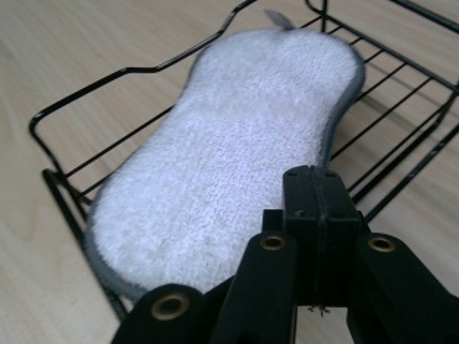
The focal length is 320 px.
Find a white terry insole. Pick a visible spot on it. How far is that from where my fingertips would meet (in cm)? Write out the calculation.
Where the fingertips would meet: pixel (301, 186), depth ≈ 11.2 cm
White terry insole: pixel (248, 128), depth ≈ 14.6 cm
Forward = object depth - fingertip depth = 14.6 - 11.2 = 3.4 cm
Right of the fingertips ≈ -2.2 cm
Down from the fingertips ≈ -2.5 cm
Total distance = sqrt(forward^2 + right^2 + down^2) = sqrt(3.4^2 + (-2.2)^2 + (-2.5)^2) = 4.8 cm
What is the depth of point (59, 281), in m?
0.17
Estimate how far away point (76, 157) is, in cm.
21.3
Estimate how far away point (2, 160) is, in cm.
21.7
